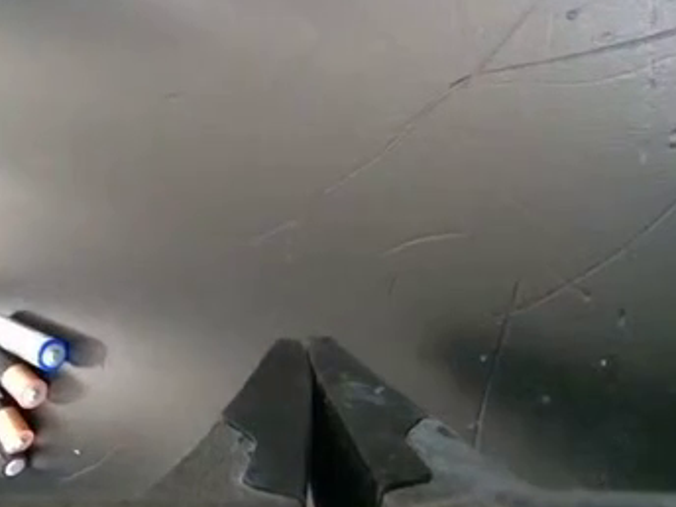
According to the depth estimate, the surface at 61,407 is 19.7 cm from the camera.
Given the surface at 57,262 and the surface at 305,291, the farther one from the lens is the surface at 57,262.
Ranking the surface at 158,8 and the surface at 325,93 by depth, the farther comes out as the surface at 158,8.
